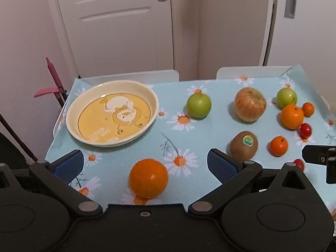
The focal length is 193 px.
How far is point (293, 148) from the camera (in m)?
0.30
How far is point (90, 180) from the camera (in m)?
0.31
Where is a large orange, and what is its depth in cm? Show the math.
Location: (148, 178)
Edge pixels: (131, 168), (164, 190)
Span in the image = √((164 - 131)² + (190 - 168)²) = 40 px
True span ≈ 5.9 cm
Depth = focal length × true span / span in the image = 193 × 5.9 / 40 = 28.5 cm
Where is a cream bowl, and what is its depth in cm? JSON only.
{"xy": [112, 113], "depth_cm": 43.2}
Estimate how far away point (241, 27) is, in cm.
62.2
